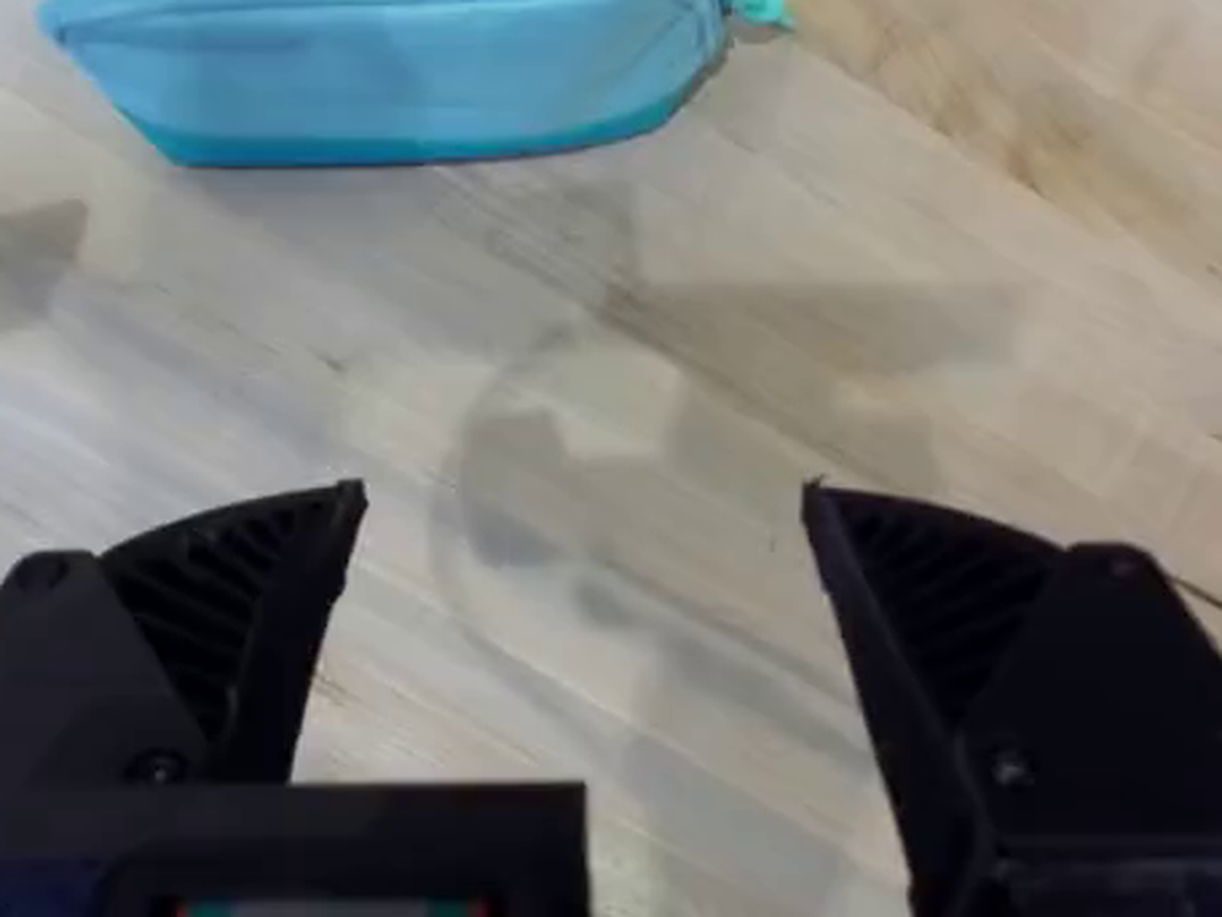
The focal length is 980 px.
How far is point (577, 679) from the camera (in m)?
0.43
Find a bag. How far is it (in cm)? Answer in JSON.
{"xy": [274, 57], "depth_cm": 32.5}
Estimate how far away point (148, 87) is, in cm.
35.1
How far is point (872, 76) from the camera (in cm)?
39.6
